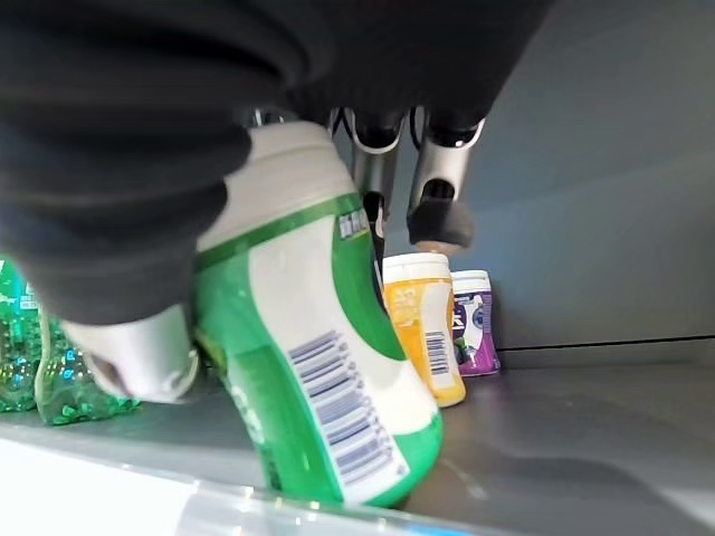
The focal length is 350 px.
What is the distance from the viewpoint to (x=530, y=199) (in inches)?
12.87

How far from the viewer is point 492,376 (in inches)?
11.35

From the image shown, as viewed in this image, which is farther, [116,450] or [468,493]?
[116,450]

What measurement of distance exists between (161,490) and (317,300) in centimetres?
7.2

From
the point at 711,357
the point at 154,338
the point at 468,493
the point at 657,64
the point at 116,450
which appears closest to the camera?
the point at 154,338

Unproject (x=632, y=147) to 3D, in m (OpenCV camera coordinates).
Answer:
(0.240, -0.113, 0.289)

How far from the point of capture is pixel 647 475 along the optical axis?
0.089 m

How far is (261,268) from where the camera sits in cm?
7.5

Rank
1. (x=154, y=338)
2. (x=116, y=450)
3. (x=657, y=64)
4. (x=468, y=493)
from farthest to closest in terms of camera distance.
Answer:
(x=657, y=64)
(x=116, y=450)
(x=468, y=493)
(x=154, y=338)

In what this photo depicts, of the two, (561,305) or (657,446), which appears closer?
(657,446)

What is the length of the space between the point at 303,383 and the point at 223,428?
0.140 meters

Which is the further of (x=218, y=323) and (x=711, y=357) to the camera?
(x=711, y=357)

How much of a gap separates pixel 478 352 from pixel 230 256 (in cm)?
26.9

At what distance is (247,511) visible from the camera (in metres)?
0.080

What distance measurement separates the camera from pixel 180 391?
3.30 inches

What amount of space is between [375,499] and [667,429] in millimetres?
114

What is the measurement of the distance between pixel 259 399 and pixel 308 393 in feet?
0.037

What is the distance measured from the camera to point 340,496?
0.256 feet

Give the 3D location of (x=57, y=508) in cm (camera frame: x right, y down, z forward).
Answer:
(-9.5, 7.5, 11.7)

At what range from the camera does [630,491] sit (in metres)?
0.082

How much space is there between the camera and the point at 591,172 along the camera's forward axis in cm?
30.3

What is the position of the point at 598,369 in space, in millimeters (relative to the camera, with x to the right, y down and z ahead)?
(195, 64, 268)

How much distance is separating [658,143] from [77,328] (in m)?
0.391
